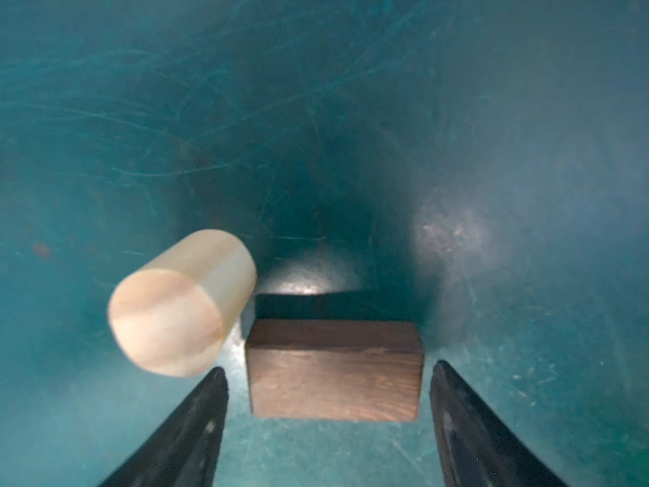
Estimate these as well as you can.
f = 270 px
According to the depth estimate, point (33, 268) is 103 mm from the camera.
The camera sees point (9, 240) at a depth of 100 mm.
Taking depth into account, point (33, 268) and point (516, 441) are 162 mm apart.
